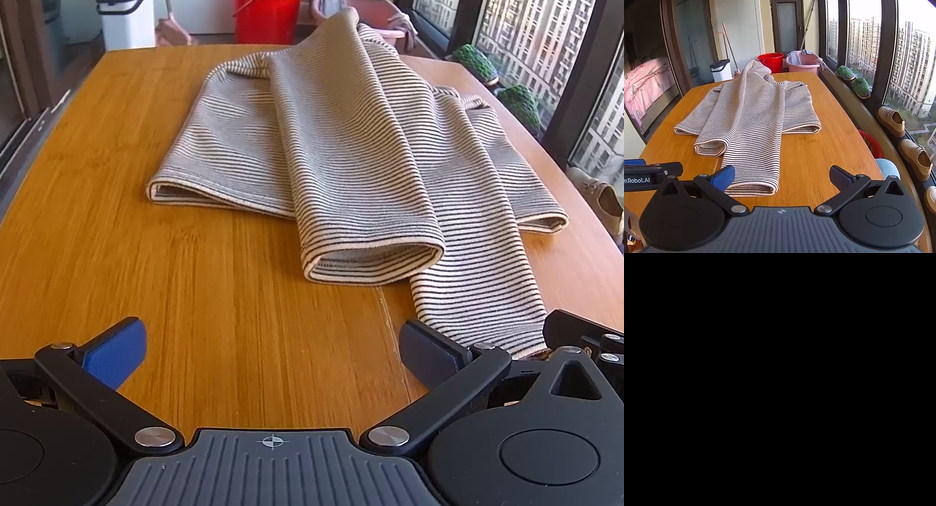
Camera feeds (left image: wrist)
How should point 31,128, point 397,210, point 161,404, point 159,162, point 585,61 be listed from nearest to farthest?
point 161,404 → point 397,210 → point 159,162 → point 585,61 → point 31,128

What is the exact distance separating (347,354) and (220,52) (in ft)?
1.36

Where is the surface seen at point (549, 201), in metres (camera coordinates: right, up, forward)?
(0.186, 0.036, 0.266)

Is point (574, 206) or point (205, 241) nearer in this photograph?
point (205, 241)

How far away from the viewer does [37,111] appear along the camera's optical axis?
3.567 feet

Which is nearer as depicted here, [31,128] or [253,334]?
[253,334]

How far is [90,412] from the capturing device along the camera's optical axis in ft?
0.21

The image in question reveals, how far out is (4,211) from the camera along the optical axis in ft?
2.79

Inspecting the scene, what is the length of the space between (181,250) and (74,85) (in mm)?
1520

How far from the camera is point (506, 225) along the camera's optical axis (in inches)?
9.53

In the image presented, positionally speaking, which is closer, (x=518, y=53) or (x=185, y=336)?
(x=185, y=336)

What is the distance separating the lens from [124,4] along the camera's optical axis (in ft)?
3.79

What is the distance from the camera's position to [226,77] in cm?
36.2

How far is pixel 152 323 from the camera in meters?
0.19

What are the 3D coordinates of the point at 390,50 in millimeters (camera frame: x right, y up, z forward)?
(74, 180, 318)

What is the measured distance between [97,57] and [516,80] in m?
1.74

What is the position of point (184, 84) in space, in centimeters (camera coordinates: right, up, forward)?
(-13.4, 18.1, 37.9)

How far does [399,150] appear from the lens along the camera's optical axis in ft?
0.83

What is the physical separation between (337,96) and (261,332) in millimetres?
214

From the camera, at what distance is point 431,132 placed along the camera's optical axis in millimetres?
298

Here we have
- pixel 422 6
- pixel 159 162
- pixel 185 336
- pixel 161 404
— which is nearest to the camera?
pixel 161 404

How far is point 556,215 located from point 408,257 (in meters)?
0.14

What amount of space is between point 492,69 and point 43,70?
154.7cm
